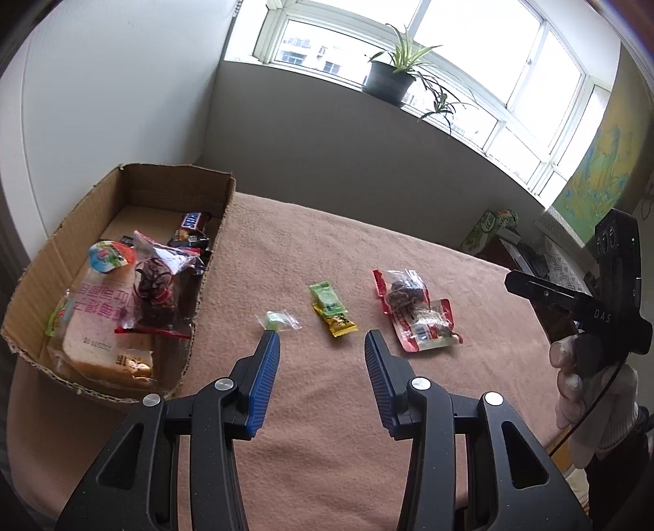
the small green candy at 276,321 depth (from camera)	0.220 metres
point-to-point distance the spot at 183,323–the small green candy at 276,321	0.090 metres
estimated depth of the spot at 164,115	0.347 metres
the spot at 411,373 range from camera	0.084 metres
farther from camera (the spot at 333,407 vs the spot at 110,280)	the spot at 333,407
